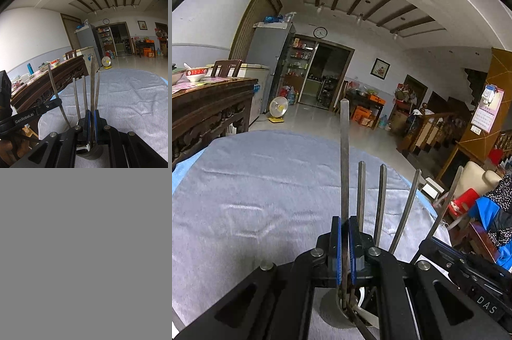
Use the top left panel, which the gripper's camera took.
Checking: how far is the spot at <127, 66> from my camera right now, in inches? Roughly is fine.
It's about 94 in away.
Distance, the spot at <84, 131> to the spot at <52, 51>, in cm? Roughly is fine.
About 210 cm.
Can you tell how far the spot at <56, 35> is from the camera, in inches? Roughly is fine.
Roughly 74 in.
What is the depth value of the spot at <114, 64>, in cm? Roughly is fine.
Around 296 cm.
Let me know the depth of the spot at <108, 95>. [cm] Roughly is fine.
Looks like 41 cm.
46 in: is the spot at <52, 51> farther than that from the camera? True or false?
true
